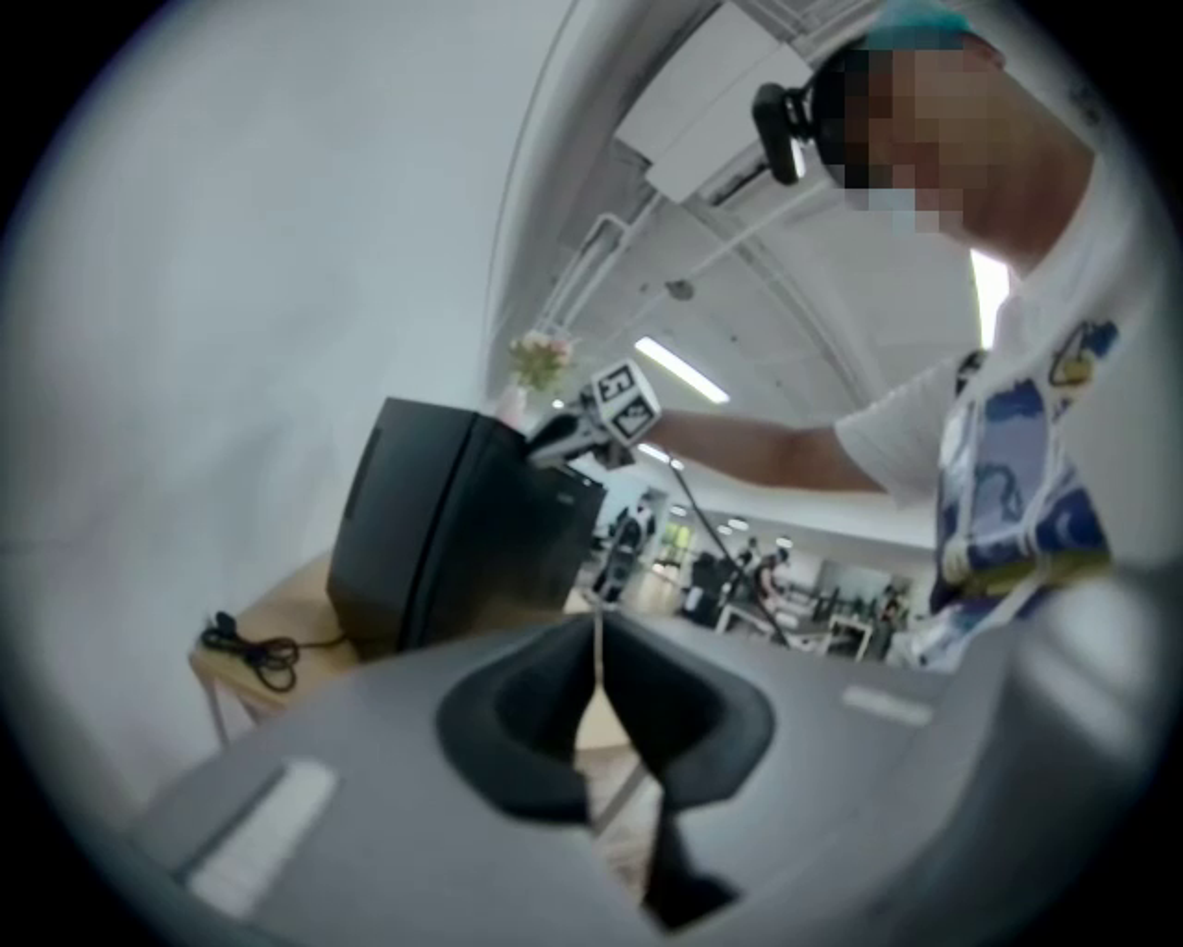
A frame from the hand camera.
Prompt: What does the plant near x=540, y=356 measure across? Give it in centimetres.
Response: ~12.5 centimetres

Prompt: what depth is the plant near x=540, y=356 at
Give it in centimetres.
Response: ~60.3 centimetres

